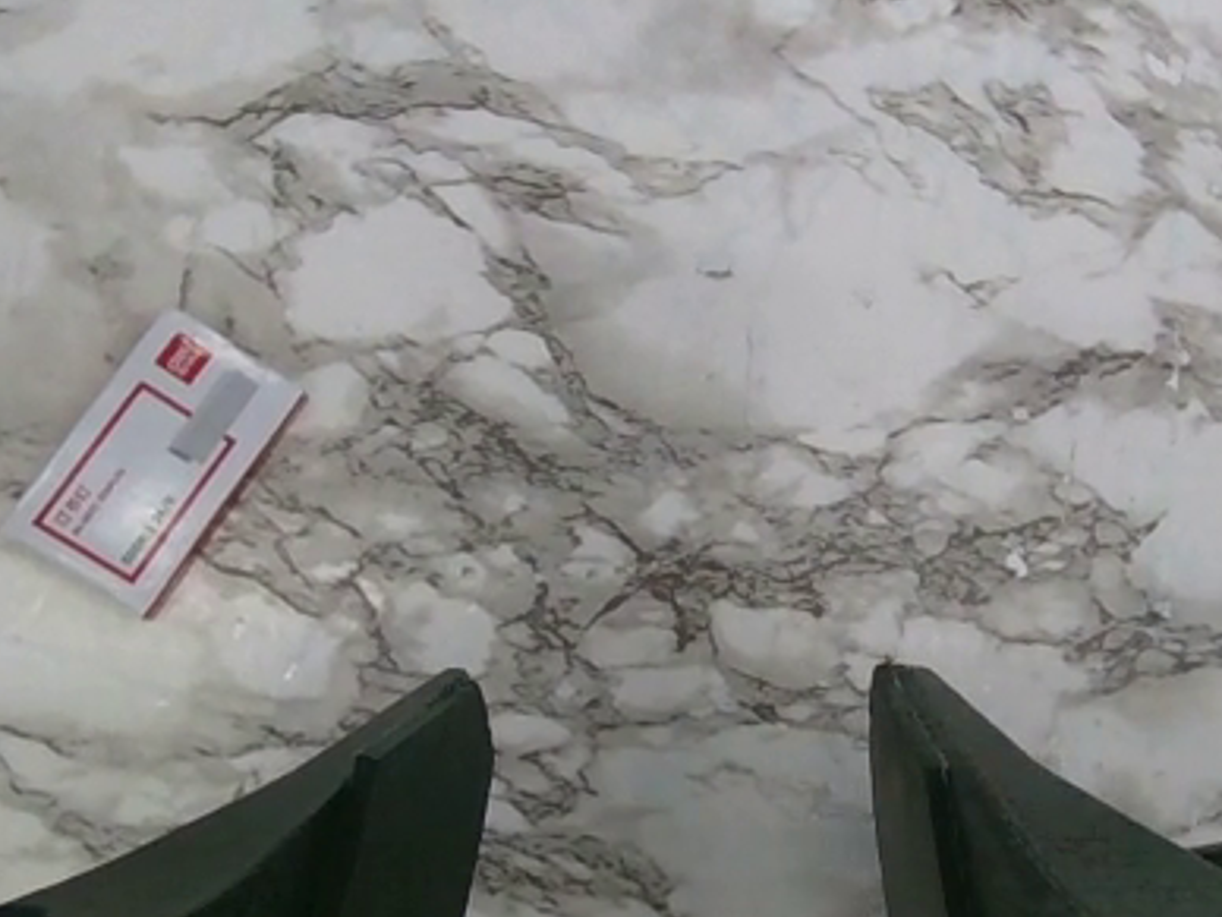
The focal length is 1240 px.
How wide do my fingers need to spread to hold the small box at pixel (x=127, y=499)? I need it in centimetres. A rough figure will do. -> 4 cm.
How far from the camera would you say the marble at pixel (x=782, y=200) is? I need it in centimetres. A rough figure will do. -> 37 cm.
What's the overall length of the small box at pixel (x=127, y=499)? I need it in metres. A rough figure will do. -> 0.07 m.
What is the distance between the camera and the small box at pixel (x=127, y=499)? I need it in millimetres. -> 297 mm.
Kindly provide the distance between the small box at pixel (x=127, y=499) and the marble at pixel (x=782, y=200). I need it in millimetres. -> 199 mm.
